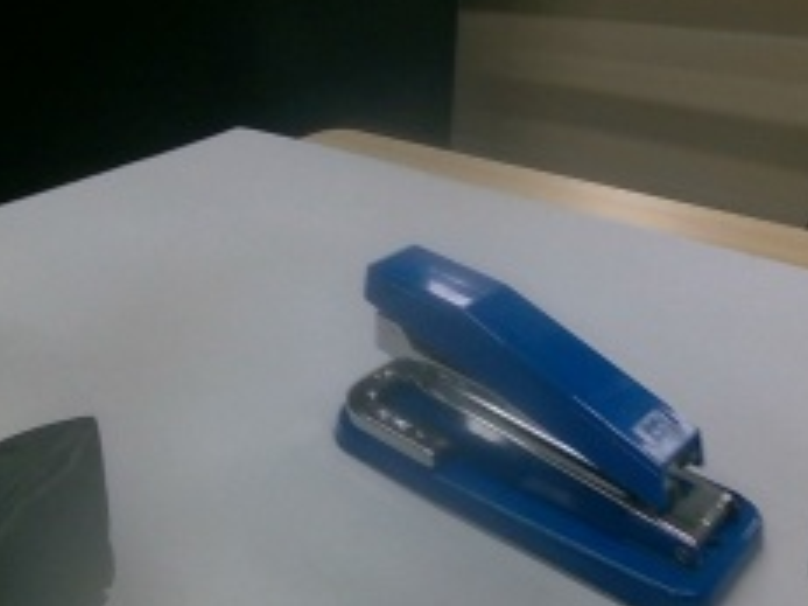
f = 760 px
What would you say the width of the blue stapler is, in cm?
The blue stapler: about 5.9 cm.
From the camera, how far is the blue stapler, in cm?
Looks like 22.8 cm.
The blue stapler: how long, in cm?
Probably 12.7 cm.
